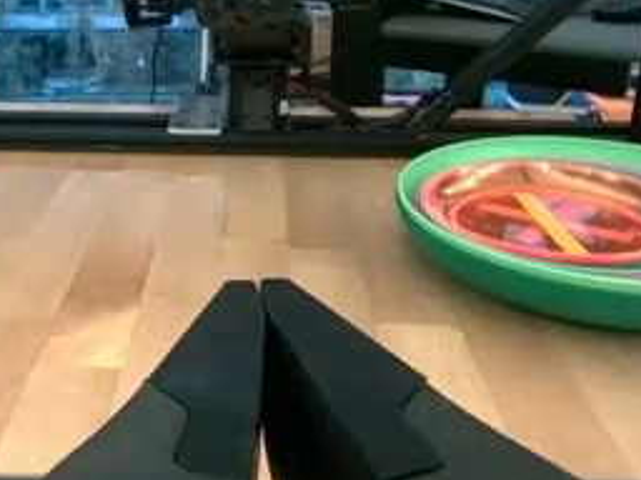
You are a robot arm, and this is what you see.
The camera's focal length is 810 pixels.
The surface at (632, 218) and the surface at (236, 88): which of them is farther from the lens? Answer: surface at (236, 88)
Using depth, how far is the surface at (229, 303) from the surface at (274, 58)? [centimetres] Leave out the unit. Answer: 66.3
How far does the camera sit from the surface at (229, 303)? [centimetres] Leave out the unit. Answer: 9.8
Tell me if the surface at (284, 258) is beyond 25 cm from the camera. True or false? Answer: true
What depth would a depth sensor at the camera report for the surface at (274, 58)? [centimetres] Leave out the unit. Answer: 73.8
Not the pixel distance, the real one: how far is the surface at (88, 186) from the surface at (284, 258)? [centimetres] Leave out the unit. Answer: 20.1
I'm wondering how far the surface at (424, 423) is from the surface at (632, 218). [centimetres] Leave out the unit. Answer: 52.2
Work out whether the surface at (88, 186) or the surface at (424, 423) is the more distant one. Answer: surface at (88, 186)
